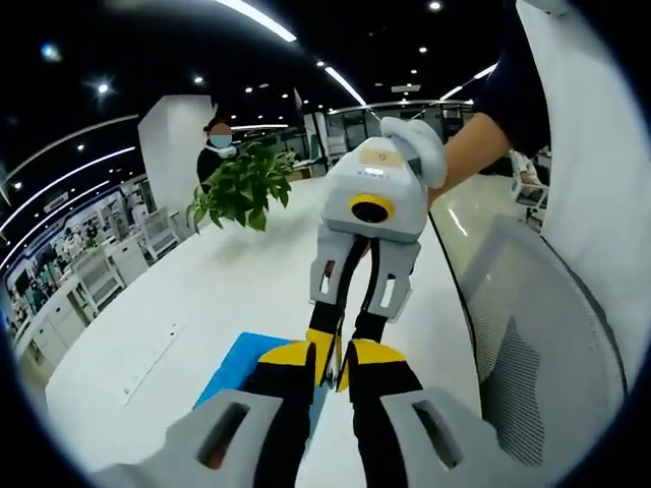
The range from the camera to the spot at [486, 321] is 10.7 in.
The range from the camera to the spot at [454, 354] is 9.5 in.
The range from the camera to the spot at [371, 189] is 4.4 in.
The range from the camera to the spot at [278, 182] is 25.3 in.
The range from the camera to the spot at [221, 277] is 22.3 in.
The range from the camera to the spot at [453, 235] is 81.4 in.
